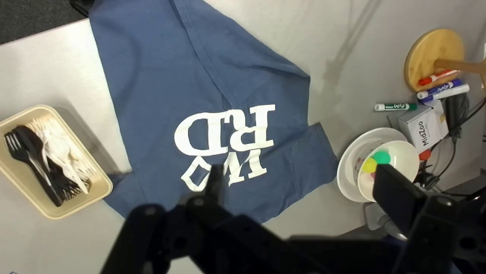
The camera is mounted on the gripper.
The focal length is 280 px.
If you faced the camera, which of your ears, right or left, would be nearer to the small box at 422,123? Answer: left
A hand reaching in from which edge of the photo is less likely to knock the small box at 422,123, left or right? Answer: left
